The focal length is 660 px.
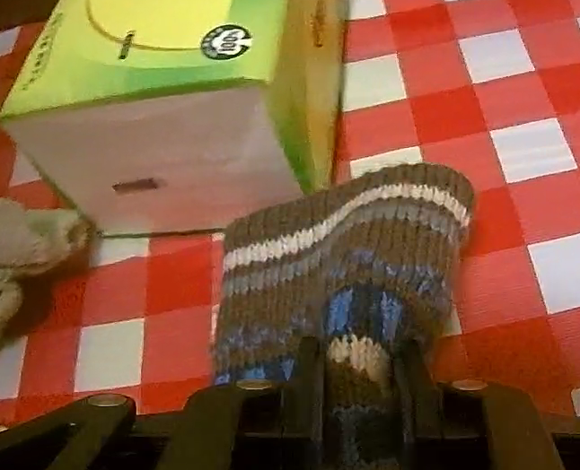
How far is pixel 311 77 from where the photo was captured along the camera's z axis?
231 mm

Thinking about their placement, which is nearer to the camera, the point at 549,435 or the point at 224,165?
the point at 549,435

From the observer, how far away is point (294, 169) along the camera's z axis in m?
0.218

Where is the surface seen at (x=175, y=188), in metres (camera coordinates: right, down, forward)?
(-0.040, -0.016, 0.233)

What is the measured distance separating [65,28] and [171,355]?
0.119 meters

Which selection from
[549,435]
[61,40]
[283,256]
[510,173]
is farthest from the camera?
[510,173]

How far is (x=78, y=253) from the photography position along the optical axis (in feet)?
0.888

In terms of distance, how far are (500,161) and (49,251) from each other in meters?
0.168

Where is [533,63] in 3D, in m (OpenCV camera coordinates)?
(0.102, -0.072, 0.264)

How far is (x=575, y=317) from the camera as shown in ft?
0.652

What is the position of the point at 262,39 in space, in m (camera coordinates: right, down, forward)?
(-0.009, -0.057, 0.191)

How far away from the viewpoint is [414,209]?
0.155 m

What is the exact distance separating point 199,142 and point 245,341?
6.9 centimetres

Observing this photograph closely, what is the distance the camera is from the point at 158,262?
0.257 m

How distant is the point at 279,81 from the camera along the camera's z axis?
195mm

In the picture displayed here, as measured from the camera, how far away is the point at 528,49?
0.269m

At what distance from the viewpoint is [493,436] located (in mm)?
80

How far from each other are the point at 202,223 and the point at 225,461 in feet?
0.594

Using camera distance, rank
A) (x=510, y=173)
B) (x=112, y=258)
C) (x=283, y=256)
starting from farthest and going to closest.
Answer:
(x=112, y=258) > (x=510, y=173) > (x=283, y=256)

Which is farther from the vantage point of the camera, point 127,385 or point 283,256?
point 127,385

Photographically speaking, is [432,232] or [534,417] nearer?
[534,417]

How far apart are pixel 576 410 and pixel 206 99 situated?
14.2 cm

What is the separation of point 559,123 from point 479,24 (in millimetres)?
69
